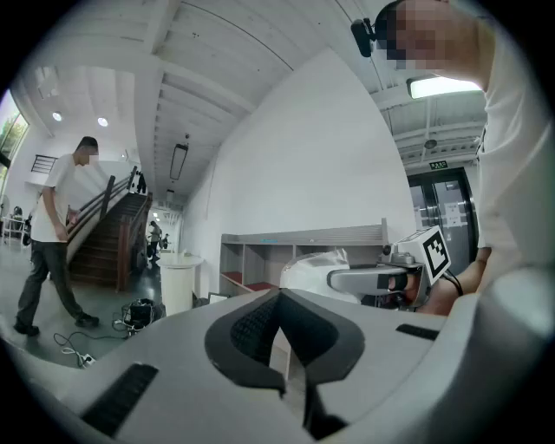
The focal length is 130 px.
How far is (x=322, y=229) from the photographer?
502mm

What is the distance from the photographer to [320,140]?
1.839ft

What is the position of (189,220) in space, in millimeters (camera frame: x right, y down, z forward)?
(-2178, -50, 2930)

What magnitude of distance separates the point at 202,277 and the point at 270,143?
5.868 feet

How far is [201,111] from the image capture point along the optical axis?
1.283m

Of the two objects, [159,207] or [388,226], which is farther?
[159,207]

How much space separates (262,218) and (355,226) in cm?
52.4

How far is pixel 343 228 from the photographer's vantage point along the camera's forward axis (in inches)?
17.30

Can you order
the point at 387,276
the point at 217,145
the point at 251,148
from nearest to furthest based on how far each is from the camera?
the point at 387,276 < the point at 251,148 < the point at 217,145

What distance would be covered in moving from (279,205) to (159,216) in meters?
6.538

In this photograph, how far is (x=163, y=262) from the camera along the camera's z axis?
3.390ft

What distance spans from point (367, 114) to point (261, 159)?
27.96 inches

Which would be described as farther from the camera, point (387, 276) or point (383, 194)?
point (383, 194)

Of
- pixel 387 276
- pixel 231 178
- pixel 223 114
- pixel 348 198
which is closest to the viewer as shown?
pixel 387 276

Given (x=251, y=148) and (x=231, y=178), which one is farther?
(x=231, y=178)

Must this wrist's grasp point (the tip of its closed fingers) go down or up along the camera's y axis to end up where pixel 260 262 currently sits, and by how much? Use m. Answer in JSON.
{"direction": "down", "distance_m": 0.159}

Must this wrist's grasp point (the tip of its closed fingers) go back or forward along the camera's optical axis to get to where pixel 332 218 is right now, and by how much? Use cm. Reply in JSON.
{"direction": "forward", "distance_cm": 37.2}

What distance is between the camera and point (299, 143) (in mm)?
656

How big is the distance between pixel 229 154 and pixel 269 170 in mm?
972

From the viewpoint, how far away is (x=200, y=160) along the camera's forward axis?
7.584ft

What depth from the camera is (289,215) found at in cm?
64.0

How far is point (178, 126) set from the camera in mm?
1418

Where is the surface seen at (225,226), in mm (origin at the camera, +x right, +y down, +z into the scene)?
(-470, 38, 1167)

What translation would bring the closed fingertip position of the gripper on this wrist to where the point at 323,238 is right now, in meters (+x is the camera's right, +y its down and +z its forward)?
(0.169, 0.009, 0.377)

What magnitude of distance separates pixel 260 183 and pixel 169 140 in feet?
7.221

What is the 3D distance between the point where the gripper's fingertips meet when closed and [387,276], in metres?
0.121

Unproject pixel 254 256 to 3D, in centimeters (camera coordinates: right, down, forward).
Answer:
(-11.5, 17.4, 66.0)
